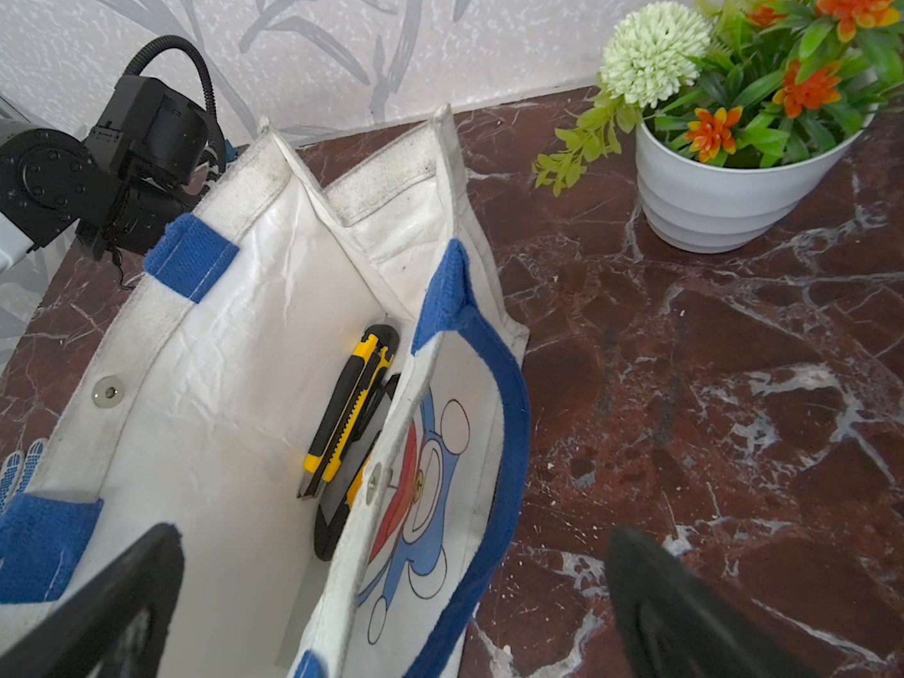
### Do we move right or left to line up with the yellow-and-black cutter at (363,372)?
left

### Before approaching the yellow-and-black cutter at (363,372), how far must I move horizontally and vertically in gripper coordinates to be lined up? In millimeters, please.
26 to the left / 141 down

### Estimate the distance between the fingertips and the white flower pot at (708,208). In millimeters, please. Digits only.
332

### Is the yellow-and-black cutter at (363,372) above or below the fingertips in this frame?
above

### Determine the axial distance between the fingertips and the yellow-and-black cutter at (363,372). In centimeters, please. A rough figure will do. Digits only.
26

